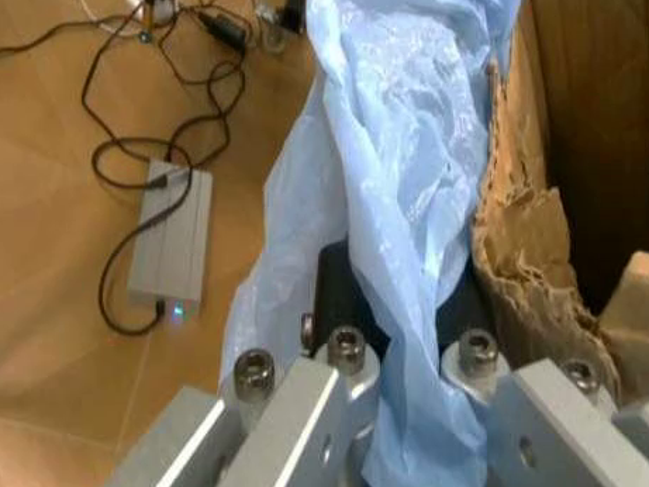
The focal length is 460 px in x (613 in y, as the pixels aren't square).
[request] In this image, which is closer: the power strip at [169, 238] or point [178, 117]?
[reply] The power strip at [169, 238], I think.
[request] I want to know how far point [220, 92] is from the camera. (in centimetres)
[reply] I'd say 121.3 cm.
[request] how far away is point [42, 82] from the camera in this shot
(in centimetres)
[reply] Point [42, 82] sits about 103.7 cm away.
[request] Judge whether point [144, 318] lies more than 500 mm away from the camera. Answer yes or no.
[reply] yes
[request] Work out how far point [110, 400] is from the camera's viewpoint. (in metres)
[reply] Point [110, 400] sits about 0.793 m away.
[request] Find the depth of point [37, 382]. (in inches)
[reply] Somewhere near 30.3 in.
